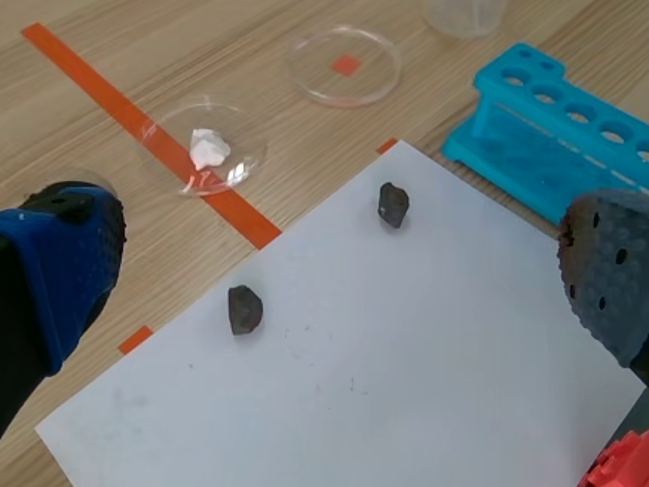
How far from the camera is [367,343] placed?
1.099ft

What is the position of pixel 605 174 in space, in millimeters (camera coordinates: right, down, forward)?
(182, -45, 387)

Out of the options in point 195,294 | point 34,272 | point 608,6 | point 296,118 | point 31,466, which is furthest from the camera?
point 608,6

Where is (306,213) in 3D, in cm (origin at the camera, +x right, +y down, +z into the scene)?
(-1.2, -2.0, 38.7)

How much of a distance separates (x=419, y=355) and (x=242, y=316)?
0.330 feet

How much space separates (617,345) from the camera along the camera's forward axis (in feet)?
0.34

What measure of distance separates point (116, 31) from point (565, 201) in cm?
39.0

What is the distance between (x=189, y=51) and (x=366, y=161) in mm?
190

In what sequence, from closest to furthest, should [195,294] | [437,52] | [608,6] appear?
[195,294], [437,52], [608,6]

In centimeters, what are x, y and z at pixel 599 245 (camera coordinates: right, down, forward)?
(4.7, 0.0, 10.4)

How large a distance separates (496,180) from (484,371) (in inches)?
5.18

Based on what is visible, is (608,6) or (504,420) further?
(608,6)

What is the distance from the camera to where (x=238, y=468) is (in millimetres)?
295

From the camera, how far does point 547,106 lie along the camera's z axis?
13.56 inches

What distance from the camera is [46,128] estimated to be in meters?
0.43

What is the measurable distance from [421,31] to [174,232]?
0.28m

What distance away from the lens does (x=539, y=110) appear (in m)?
0.34

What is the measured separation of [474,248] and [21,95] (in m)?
0.36

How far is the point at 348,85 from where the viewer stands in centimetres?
46.0

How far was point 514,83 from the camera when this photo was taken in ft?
1.20

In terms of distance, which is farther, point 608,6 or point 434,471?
point 608,6

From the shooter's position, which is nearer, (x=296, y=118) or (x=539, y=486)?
(x=539, y=486)

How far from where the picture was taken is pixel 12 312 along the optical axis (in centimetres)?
8.6
